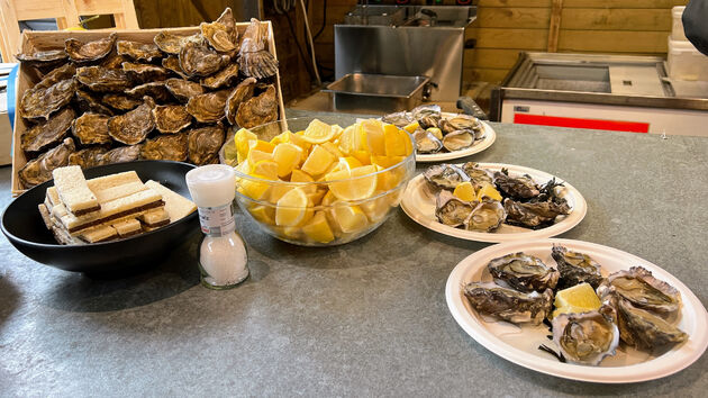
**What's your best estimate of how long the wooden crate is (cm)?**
42.8

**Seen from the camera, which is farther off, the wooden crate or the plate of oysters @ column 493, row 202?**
wooden crate

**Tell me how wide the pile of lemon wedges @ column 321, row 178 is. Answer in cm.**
21.1

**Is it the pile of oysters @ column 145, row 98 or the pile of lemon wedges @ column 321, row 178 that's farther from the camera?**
pile of oysters

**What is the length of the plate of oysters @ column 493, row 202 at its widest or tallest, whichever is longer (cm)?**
25.3

